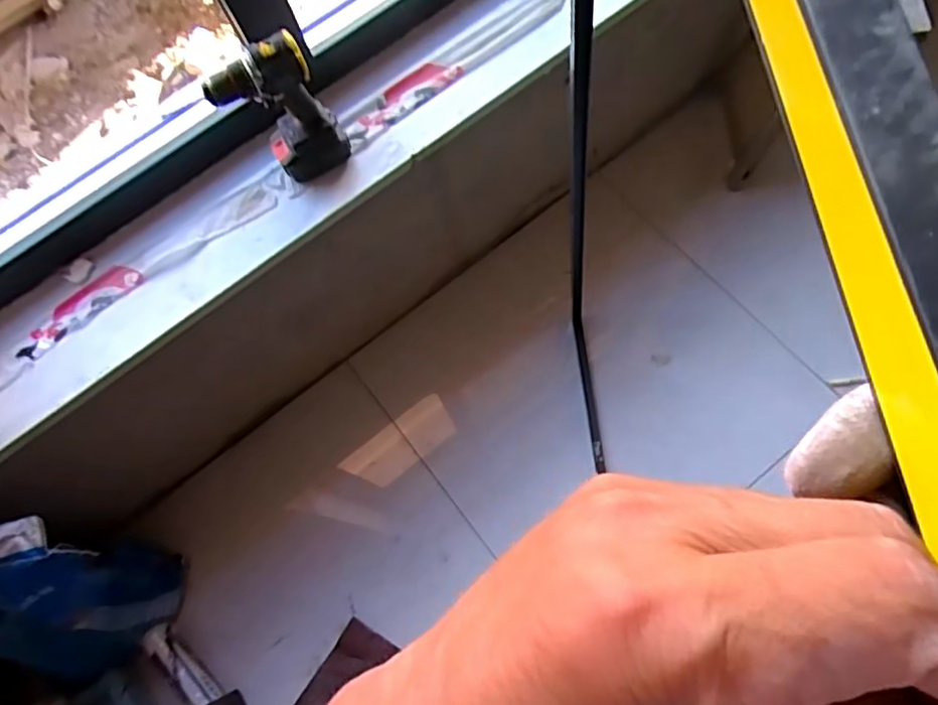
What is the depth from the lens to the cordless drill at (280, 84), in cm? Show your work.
Edge pixels: (246, 46), (315, 178)
Physical span across the view ≈ 22.2 cm
Span in the image = sqrt((315 - 246)^2 + (178 - 46)^2) = 149 px
Focal length ≈ 610 px
Depth = focal length * physical span / span in the image = 610 * 22.2 / 149 = 90.9 cm
